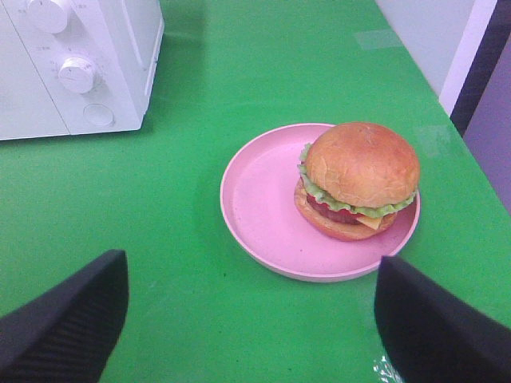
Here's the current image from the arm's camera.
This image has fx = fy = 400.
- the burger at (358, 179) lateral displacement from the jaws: 95 mm to the right.
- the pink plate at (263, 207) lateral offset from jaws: 15 mm to the right.
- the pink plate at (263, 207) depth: 442 mm.
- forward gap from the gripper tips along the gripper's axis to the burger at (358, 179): 223 mm.
